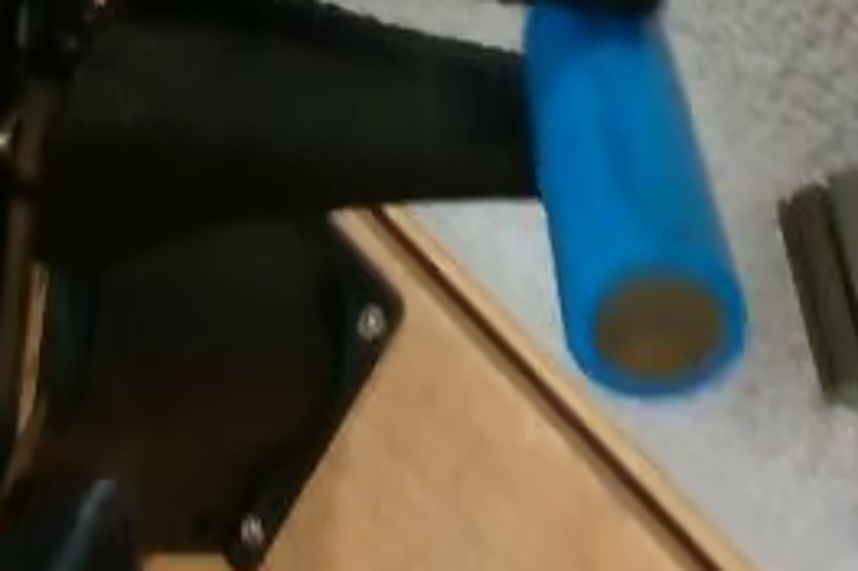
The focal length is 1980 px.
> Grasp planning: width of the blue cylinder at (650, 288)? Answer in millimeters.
17 mm
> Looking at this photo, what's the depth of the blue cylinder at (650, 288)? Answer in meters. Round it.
0.20 m
